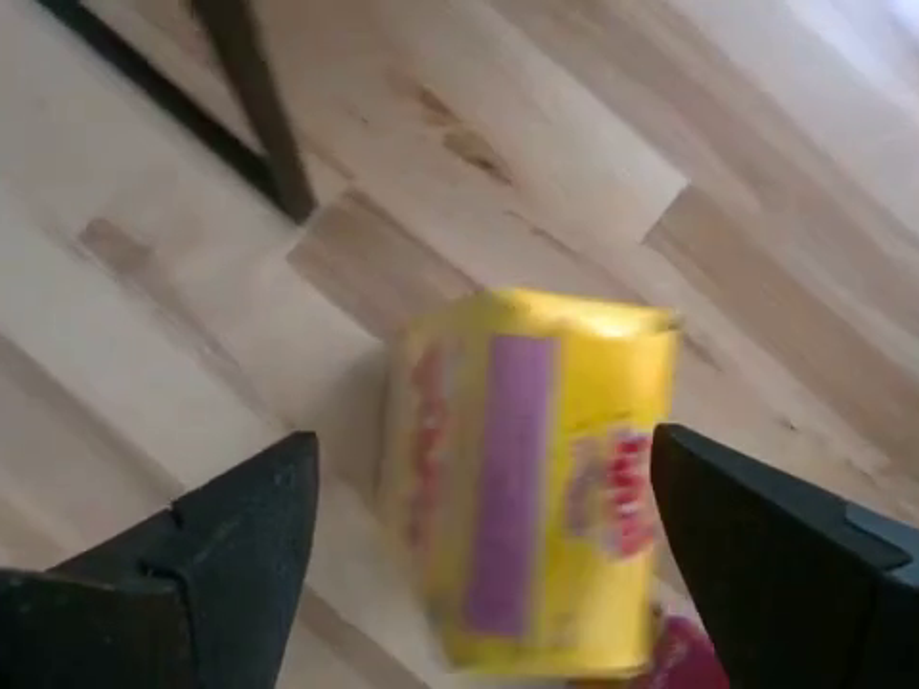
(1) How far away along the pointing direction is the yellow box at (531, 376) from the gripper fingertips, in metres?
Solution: 0.014
